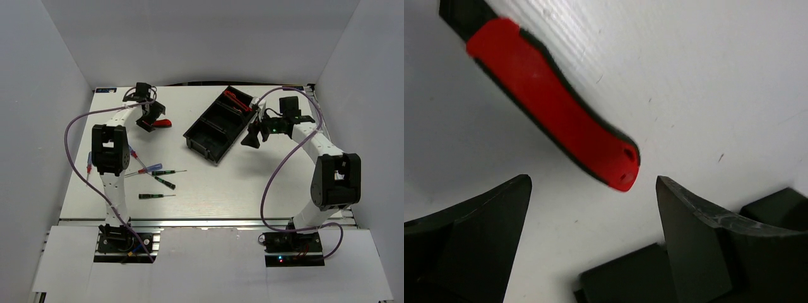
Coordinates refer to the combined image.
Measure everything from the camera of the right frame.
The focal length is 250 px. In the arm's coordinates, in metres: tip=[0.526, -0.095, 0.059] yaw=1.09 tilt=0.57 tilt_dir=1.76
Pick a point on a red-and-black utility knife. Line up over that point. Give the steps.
Red-and-black utility knife: at (562, 121)
Spot straight below the gripper: (579, 164)
Offset right in the picture ≈ -0.009 m
Offset up in the picture ≈ 0.034 m
Picture right, in the arm's axes = (cos(yaw), sin(yaw)) = (cos(1.09), sin(1.09)) = (0.462, 0.887)
Picture up, in the arm's axes = (-sin(yaw), cos(yaw)) = (-0.887, 0.462)
Move = offset right × picture right + offset up × picture up = -0.009 × (0.462, 0.887) + 0.034 × (-0.887, 0.462) = (-0.034, 0.008) m
Target = tip + move = (0.526, -0.095) + (-0.034, 0.008) = (0.492, -0.087) m
Distance to move = √((-0.034)² + 0.008²) = 0.035 m
Lined up before the move (within 0.02 m)? 0.035 ≥ 0.02, so no
